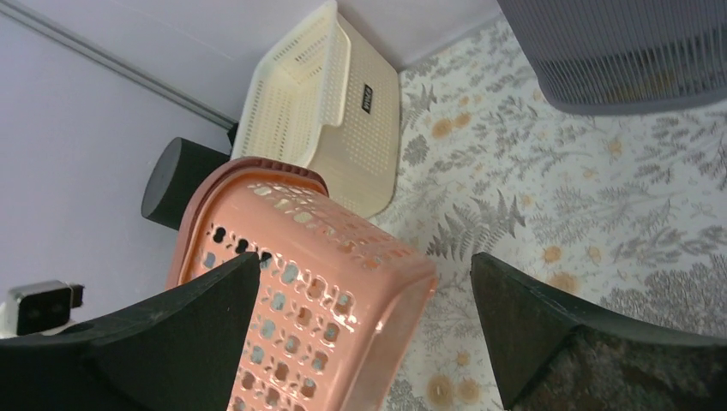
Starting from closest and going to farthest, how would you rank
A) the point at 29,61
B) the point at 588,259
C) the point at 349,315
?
the point at 349,315
the point at 588,259
the point at 29,61

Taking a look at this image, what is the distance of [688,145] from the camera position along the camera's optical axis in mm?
385

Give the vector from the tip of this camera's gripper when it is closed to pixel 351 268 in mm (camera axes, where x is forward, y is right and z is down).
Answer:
(106, -10, 22)

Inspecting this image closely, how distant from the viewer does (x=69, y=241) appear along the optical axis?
75.3cm

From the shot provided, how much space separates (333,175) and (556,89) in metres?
0.326

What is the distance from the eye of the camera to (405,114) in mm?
724

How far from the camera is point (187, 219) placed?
0.301 meters

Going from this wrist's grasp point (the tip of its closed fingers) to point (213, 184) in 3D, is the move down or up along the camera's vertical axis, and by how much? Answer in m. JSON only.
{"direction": "up", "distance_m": 0.039}

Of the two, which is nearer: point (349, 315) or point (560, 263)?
point (349, 315)

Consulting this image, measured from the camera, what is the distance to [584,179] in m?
0.448

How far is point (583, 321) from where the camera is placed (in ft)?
0.247

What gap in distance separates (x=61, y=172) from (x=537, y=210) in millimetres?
908

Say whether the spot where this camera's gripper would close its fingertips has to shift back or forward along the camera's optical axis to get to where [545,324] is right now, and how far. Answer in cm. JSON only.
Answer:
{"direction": "back", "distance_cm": 6.4}

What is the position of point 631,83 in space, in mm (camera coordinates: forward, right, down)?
(396, 286, -137)

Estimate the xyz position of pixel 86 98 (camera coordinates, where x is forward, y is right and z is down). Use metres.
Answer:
(0.821, -0.629, -0.251)

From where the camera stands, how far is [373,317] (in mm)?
245

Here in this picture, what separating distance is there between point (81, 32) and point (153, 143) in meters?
0.268

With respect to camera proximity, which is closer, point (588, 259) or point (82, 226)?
point (588, 259)

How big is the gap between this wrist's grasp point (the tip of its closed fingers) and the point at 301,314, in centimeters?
13.3

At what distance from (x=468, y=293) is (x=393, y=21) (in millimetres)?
513

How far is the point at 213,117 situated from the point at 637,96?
96.1cm

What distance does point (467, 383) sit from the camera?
1.520ft

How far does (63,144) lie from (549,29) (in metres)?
0.921

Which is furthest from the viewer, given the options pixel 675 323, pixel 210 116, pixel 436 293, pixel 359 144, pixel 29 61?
pixel 210 116

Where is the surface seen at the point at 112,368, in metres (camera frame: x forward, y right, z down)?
(0.063, -0.044, 0.027)

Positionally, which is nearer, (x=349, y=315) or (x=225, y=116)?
(x=349, y=315)

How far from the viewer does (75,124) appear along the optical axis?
31.41 inches
